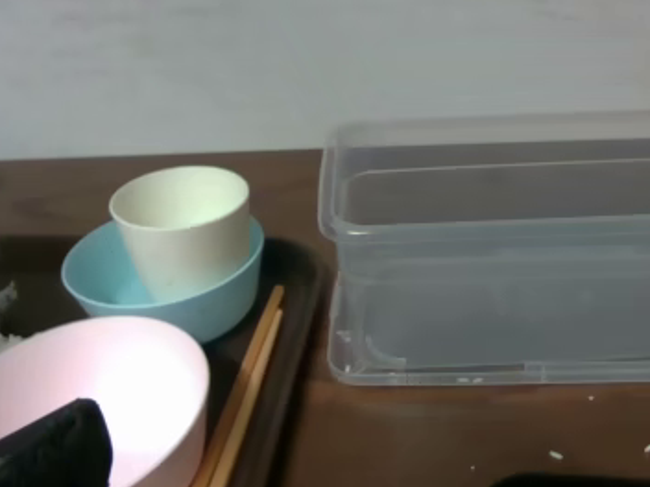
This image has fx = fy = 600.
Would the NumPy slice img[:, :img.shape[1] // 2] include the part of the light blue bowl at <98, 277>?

yes

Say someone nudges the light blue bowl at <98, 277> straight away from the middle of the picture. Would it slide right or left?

left

